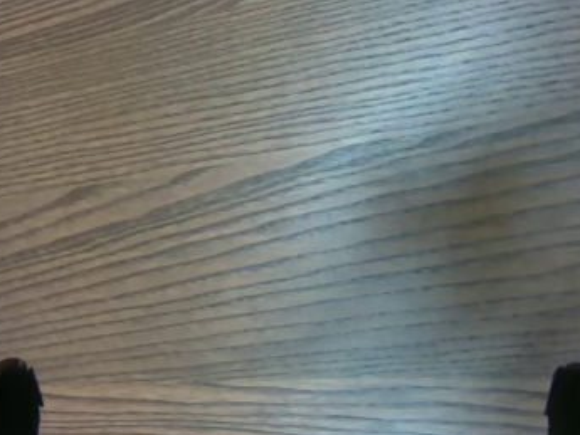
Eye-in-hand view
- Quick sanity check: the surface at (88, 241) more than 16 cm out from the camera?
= yes
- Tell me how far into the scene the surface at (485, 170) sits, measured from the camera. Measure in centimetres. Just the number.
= 25
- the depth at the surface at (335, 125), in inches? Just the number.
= 11
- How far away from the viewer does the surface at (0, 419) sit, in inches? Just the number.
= 3
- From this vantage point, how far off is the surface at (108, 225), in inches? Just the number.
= 12
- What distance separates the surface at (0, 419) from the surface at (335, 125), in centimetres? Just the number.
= 21
